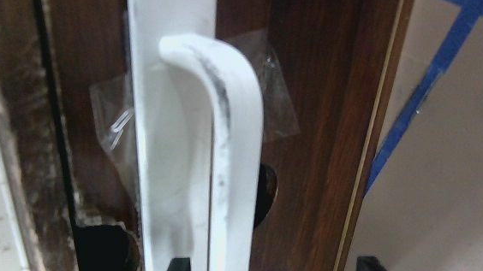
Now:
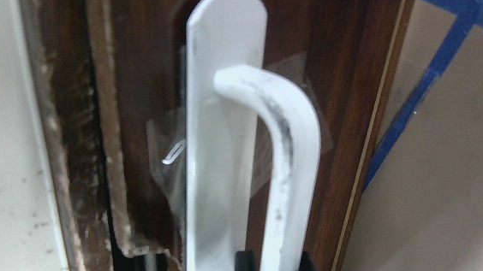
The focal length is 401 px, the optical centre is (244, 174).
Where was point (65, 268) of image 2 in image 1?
[25, 268]
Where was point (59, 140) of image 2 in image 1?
[7, 125]
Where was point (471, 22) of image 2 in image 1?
[476, 14]
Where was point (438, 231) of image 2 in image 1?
[444, 238]
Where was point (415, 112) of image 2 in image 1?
[418, 111]
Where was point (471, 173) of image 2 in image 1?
[478, 176]
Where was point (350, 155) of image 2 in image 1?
[349, 156]
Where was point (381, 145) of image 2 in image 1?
[383, 147]
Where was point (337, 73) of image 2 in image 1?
[331, 67]
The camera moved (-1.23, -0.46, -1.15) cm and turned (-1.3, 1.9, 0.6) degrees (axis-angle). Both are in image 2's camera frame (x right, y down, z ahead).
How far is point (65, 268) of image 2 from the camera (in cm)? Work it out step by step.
Match in image 1: (25, 268)
Lens distortion: small
Corrected for the turn = (25, 268) rotated by (1.3, -1.9, -0.6) degrees = (10, 263)
Shift in x = 10 − 65 = -55 px
Pixels from centre = 10 − 244 = -234 px
Depth = (focal length × move right − pixels from centre × move ahead) / shift = (401 × (-1.23) − (-234) × (-1.15)) / (-55) = (-493.23 − 269.1) / (-55) = -762.33 / (-55) = 13.9 cm
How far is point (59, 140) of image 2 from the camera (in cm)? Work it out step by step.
Match in image 1: (7, 125)
Lens distortion: small
Corrected for the turn = (7, 125) rotated by (1.3, -1.9, -0.6) degrees = (-13, 117)
Shift in x = -13 − 59 = -72 px
Pixels from centre = -13 − 244 = -257 px
Depth = (focal length × move right − pixels from centre × move ahead) / shift = (401 × (-1.23) − (-257) × (-1.15)) / (-72) = (-493.23 − 295.55) / (-72) = -788.78 / (-72) = 11.0 cm
